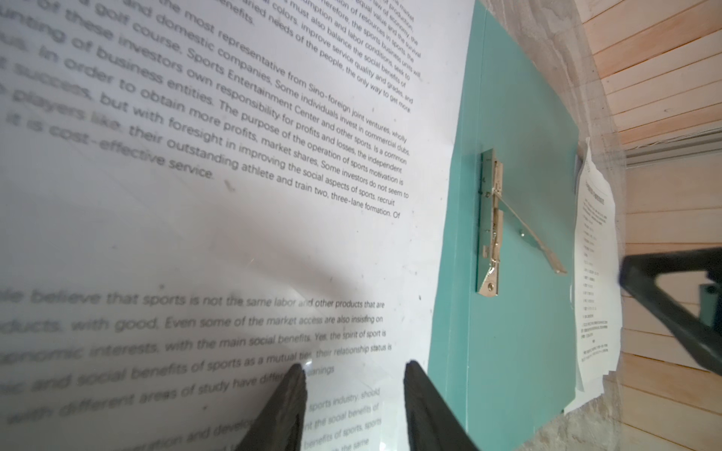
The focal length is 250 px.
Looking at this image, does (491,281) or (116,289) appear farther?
(491,281)

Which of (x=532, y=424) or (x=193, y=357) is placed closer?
(x=193, y=357)

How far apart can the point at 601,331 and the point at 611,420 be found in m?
0.177

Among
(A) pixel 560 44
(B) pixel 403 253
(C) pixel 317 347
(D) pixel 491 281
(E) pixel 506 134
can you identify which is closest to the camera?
(C) pixel 317 347

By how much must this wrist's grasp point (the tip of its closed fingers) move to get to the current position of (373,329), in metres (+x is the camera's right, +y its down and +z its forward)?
(0.010, -0.008, 0.026)

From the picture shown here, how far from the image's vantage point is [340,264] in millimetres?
110

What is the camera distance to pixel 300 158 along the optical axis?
0.101 metres

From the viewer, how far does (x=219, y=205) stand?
0.273 ft

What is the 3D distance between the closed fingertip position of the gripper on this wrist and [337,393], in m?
0.020

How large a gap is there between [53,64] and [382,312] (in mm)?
132

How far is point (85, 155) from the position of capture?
0.065 meters

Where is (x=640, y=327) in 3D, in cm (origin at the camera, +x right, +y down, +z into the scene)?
(64.6, 19.8, 56.6)

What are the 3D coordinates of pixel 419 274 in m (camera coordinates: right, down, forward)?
(0.036, 0.022, 0.140)

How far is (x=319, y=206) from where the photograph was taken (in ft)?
0.343

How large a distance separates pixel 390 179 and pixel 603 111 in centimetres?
59.0

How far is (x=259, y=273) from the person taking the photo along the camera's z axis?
90 mm

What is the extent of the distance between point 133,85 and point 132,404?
8.3cm

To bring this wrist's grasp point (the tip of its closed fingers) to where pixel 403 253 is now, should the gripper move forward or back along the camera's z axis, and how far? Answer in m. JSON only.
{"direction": "forward", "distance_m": 0.039}

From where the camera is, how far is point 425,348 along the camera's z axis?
5.58 inches

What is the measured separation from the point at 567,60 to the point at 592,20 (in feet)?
0.556

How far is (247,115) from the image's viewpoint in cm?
8.9

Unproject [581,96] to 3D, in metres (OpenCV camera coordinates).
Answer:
(0.338, -0.188, 0.373)

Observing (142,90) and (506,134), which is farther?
(506,134)

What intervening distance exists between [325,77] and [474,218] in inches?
5.11

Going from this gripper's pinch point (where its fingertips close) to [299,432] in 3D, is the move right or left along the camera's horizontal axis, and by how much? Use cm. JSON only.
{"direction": "left", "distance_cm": 1.7}

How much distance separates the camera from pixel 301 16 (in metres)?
0.103

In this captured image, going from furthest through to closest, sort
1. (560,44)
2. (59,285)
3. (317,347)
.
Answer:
(560,44), (317,347), (59,285)
